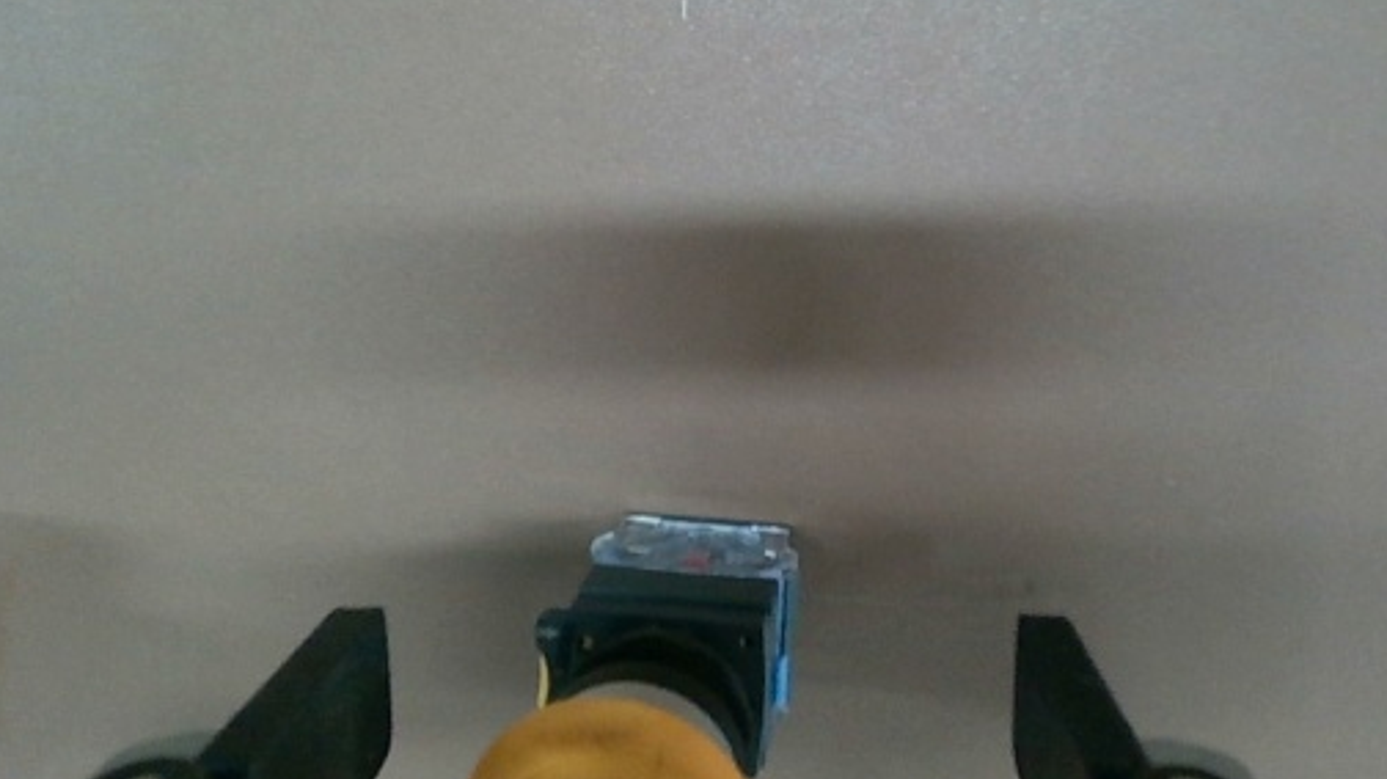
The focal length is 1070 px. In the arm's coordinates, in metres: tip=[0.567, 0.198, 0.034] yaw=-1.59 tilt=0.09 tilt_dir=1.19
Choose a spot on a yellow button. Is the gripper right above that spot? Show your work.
Yellow button: at (642, 733)
Where the gripper would land: (712, 642)
Error right in the image ≈ -0.004 m
Error up in the image ≈ 0.004 m
Image right, in the arm's axes = (cos(yaw), sin(yaw)) = (cos(-1.59), sin(-1.59)) = (-0.019, -1.000)
Image up, in the arm's axes = (-sin(yaw), cos(yaw)) = (1.000, -0.019)
Move = error right × image right + error up × image up = -0.004 × (-0.019, -1.000) + 0.004 × (1.000, -0.019) = (0.004, 0.004) m
Target = tip + move = (0.567, 0.198) + (0.004, 0.004) = (0.571, 0.202) m
Length of the move = √(0.004² + 0.004²) = 0.006 m
Lined up (within 0.02 m)? 0.006 < 0.02, so yes
